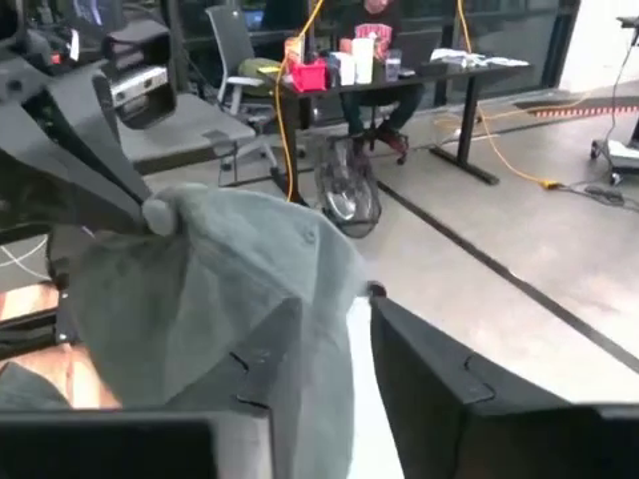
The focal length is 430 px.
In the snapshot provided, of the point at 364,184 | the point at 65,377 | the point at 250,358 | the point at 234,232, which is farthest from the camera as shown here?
the point at 364,184

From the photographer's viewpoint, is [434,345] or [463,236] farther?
[463,236]

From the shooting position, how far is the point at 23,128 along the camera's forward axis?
0.169 meters

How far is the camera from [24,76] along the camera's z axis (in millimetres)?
184

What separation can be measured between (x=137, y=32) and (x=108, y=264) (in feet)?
0.405

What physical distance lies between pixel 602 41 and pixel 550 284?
11.617 feet

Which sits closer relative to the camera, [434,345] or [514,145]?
[434,345]

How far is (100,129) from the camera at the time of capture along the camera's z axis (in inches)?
7.36

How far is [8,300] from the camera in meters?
0.723

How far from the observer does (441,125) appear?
156.90 inches

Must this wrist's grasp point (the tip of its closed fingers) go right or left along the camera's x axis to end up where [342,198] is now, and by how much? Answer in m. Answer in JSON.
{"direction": "right", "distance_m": 0.113}

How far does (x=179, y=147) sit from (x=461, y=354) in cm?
98.7

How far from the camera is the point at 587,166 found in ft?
10.415

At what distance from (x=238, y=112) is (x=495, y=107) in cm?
276.6

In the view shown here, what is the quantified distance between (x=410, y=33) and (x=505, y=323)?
1614 millimetres

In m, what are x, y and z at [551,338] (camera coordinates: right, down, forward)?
(0.950, 0.407, 1.800)

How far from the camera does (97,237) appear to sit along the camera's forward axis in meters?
0.196

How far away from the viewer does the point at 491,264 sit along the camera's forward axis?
7.400 ft

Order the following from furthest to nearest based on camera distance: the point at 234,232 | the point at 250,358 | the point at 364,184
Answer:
the point at 364,184, the point at 234,232, the point at 250,358

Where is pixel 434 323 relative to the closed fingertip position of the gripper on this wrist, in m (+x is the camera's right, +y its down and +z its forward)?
(0.489, 0.347, 1.774)

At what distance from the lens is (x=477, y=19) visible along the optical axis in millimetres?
4156

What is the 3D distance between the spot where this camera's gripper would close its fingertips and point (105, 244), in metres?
0.137

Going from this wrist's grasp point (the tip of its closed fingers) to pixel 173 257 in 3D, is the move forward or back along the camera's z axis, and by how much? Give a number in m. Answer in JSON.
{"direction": "forward", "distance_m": 0.067}

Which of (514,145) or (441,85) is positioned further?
(441,85)

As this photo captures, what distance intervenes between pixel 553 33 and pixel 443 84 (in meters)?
1.301

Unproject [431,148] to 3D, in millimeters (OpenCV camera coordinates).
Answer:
(901, -733, 3514)

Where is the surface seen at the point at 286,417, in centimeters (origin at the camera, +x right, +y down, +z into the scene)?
(-0.6, 3.0, 7.2)
